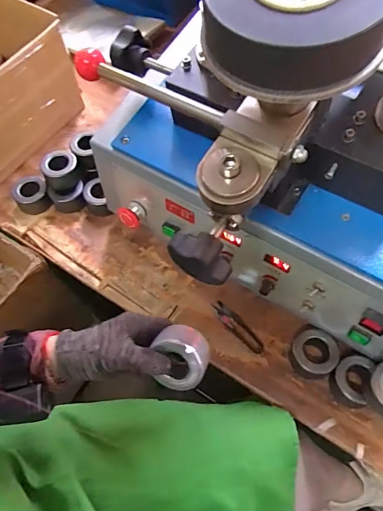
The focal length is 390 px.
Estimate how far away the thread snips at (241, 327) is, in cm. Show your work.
Edges: (214, 303), (263, 352)
Physical size ≈ 10.3 cm
Size in pixels = √((263 − 214)² + (352 − 303)²) = 69 px
Distance = focal length × physical size ÷ size in pixels = 390 × 10.3 ÷ 69 = 58.2 cm
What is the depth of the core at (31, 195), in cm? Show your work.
Edges: (12, 196), (48, 196)
Physical size ≈ 6.6 cm
Size in pixels = 48 − 12 = 36 px
Distance = focal length × physical size ÷ size in pixels = 390 × 6.6 ÷ 36 = 71.5 cm
